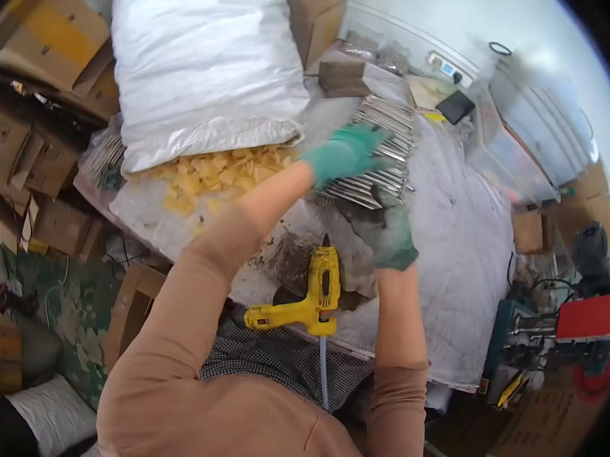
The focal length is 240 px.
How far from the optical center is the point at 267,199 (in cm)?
29.1

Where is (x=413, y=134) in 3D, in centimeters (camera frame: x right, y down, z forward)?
(30.6, -26.3, 57.2)

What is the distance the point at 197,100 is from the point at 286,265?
14.05 inches

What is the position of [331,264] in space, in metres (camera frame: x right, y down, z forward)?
(0.043, 0.057, 0.366)

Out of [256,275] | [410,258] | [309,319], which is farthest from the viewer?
[256,275]

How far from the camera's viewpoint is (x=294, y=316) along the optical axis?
0.380 meters

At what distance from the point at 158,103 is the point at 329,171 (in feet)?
1.180

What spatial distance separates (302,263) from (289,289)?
0.169 ft

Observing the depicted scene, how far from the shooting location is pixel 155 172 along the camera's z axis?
442mm

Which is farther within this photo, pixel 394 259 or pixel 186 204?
pixel 186 204

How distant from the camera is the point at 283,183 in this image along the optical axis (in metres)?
0.299

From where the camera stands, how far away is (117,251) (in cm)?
69.3

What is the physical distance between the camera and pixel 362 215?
14.40 inches

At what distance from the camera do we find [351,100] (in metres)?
0.566

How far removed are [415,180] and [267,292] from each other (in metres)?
0.428

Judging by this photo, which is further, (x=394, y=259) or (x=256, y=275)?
(x=256, y=275)

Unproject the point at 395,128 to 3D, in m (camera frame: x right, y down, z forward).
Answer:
(0.235, -0.256, 0.533)

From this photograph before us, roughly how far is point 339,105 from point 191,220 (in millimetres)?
460

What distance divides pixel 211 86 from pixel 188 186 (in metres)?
0.212

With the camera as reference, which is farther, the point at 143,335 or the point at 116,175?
the point at 116,175

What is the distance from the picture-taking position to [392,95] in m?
0.599

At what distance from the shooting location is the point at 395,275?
29.8 centimetres

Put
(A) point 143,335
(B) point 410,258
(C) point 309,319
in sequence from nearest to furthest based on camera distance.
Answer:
1. (A) point 143,335
2. (B) point 410,258
3. (C) point 309,319
